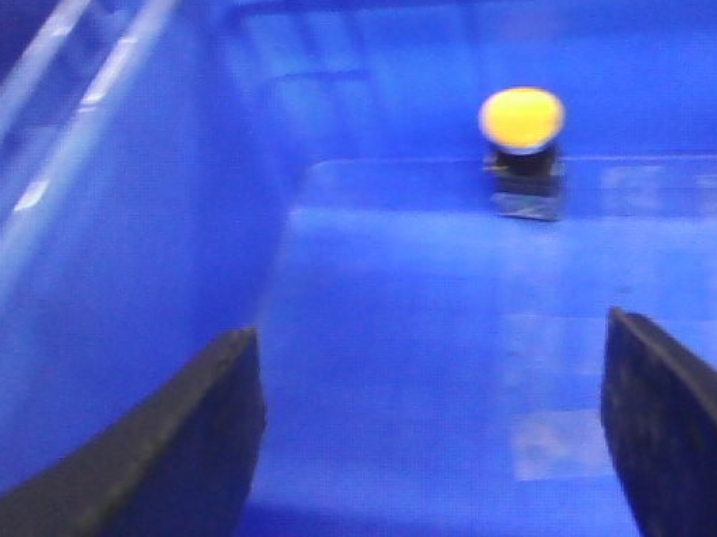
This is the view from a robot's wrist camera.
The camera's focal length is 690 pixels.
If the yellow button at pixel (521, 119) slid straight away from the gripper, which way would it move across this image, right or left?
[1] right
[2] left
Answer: [1] right
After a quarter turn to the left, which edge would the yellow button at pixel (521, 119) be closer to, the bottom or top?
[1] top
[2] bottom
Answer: [1] top
